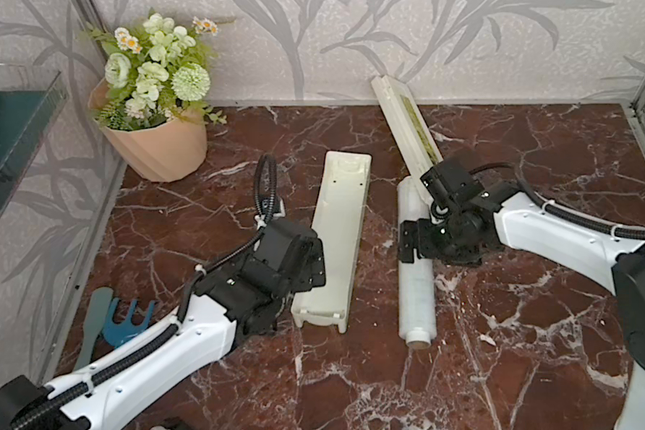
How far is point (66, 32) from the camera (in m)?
1.016
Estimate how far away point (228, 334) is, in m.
0.566
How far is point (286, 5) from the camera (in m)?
1.077
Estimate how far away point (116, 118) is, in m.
0.968
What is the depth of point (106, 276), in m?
0.962
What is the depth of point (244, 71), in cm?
120.9
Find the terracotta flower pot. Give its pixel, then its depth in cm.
(168, 152), 98.0 cm
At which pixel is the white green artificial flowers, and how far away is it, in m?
(158, 71), 0.885 m
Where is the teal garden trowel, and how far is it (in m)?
(102, 301), 0.916 m
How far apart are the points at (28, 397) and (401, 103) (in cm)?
86.3
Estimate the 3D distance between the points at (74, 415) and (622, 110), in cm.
119.4
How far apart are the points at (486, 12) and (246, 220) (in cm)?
64.2
